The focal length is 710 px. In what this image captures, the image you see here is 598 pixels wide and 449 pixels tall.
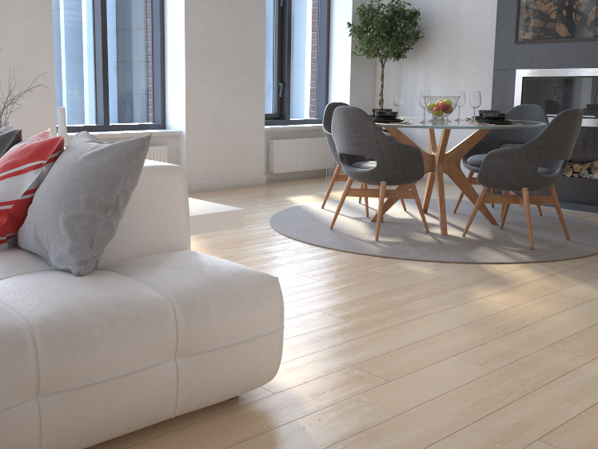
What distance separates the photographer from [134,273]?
2200 mm

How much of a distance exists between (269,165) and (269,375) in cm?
548

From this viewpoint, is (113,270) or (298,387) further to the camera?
(298,387)

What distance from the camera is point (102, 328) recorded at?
185 cm

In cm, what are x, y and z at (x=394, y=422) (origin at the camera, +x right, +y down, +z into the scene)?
(29, 60, 219)

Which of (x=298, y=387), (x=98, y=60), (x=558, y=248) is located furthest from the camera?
(x=98, y=60)

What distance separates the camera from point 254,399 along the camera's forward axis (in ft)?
7.60

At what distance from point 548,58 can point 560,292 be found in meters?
3.60

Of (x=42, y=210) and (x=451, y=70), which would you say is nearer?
(x=42, y=210)

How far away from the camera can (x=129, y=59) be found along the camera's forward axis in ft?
21.9

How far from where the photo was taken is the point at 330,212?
19.1 feet

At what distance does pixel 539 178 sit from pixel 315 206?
205 cm

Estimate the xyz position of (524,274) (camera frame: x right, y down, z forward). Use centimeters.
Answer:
(124, 28, 398)

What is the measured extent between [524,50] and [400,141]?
2.22 meters

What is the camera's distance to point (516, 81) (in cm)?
683

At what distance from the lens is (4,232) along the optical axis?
2383 mm

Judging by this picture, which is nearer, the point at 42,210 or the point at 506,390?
the point at 42,210

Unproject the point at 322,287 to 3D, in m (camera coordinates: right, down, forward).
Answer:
(0.12, 0.32, 3.64)

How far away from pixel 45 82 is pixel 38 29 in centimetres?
42

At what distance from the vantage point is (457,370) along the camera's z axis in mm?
2606

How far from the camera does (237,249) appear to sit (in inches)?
176

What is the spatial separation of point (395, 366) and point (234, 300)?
0.78 m

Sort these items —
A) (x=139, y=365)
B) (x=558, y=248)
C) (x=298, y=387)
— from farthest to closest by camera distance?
(x=558, y=248) → (x=298, y=387) → (x=139, y=365)
